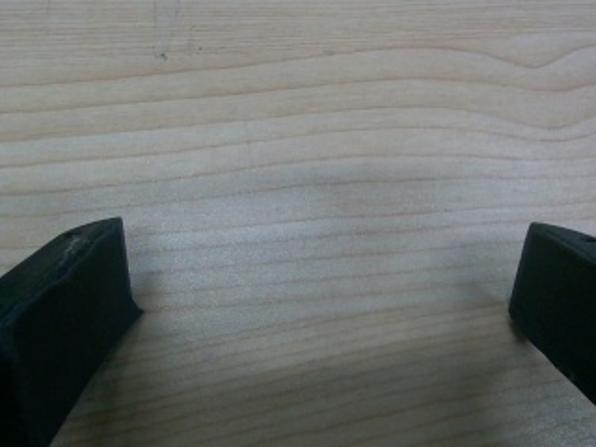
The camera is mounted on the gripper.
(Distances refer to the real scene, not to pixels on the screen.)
The direct distance between the spot at pixel (58, 339) and the spot at pixel (310, 118) works out to 8.7 cm.
Depth comparison of the spot at pixel (71, 177) and the spot at pixel (58, 339): the farther is the spot at pixel (71, 177).
The spot at pixel (310, 118) lies at roughly 12.1 cm from the camera.
Out of the spot at pixel (293, 25) and the spot at pixel (185, 302), the one further from the camera is the spot at pixel (293, 25).
The spot at pixel (185, 302) and the spot at pixel (293, 25) sit about 10.0 cm from each other.
